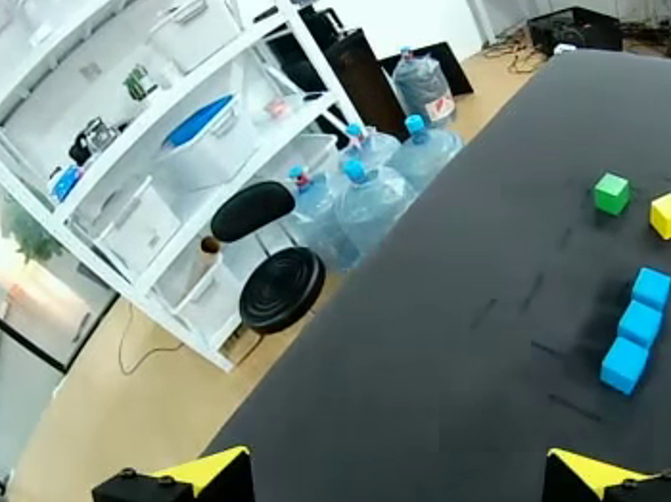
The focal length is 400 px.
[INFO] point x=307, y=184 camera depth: 147 cm
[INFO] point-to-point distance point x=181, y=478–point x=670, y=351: 36 cm
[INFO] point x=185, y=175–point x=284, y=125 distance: 43 cm
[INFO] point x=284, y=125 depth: 156 cm
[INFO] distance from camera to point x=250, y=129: 145 cm
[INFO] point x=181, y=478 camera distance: 8 cm
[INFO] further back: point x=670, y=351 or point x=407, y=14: point x=407, y=14
